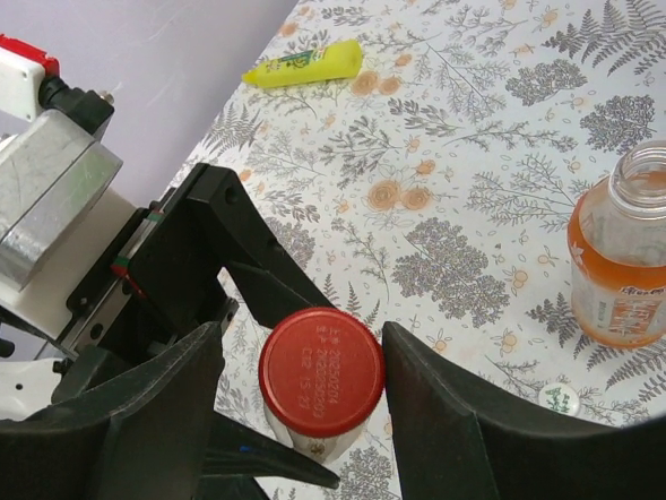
Question for the scene: gripper goes 100 mm ahead in its facing direction — is the orange bottle still beyond it? True or false? false
From fingertips to the red cap @ (322, 361), what's the distance (millimeters)? 17 mm
How should I move, left or right, to get my gripper in line with the orange bottle? right
